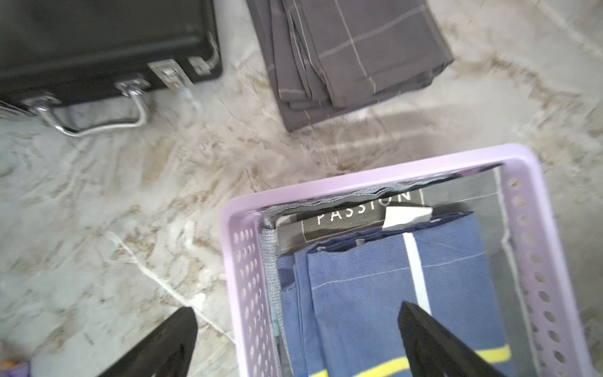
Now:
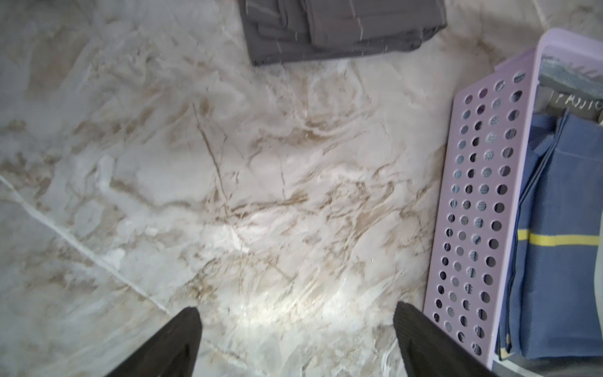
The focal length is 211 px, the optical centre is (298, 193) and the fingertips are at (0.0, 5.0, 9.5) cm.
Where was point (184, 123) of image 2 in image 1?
[241, 186]
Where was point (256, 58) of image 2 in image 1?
[290, 127]
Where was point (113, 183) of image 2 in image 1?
[195, 240]
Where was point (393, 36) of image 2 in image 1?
[404, 82]
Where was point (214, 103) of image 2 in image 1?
[261, 167]
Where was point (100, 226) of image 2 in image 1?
[187, 276]
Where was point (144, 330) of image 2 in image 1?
[223, 363]
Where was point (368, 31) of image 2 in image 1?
[380, 85]
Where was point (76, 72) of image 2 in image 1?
[169, 165]
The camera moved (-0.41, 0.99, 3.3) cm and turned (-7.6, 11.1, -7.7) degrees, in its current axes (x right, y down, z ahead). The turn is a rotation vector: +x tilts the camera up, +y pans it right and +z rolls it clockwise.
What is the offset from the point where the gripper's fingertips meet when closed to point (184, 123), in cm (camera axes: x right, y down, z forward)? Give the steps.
In image 1: (241, 186)
Lens distortion: small, but non-square pixels can throw off triangulation
Depth by eye ≈ 19.6 cm
Right of the camera ≈ -10.6 cm
Down from the camera ≈ -6.1 cm
From the fingertips = (right, down, depth) − fingertips = (-10.6, -6.1, 19.6) − (0.0, 5.0, 9.5) = (-10.6, -11.1, 10.1) cm
Is that point where the fingertips would close? no
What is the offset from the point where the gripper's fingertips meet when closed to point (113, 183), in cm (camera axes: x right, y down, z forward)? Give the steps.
In image 1: (195, 240)
Lens distortion: small
Corrected for the turn = (195, 240) rotated by (7.6, -11.1, 7.7) degrees = (137, 197)
Shift in x = 137 − 113 = 24 px
Pixels from centre = 137 − 298 = -161 px
Depth = (focal length × move right − pixels from centre × move ahead) / shift = (211 × (-0.41) − (-161) × 3.3) / 24 = (-86.51 − (-531.3)) / 24 = 444.79 / 24 = 18.5 cm
Right of the camera = (x − centre x) × depth / focal length = (113 − 298) × 18.5 / 211 = -16.2 cm
Down from the camera = (y − centre y) × depth / focal length = (183 − 193) × 18.5 / 211 = -0.9 cm
From the fingertips = (right, down, depth) − fingertips = (-16.2, -0.9, 18.5) − (0.0, 5.0, 9.5) = (-16.2, -5.9, 9.0) cm
Is that point where the fingertips would close? no
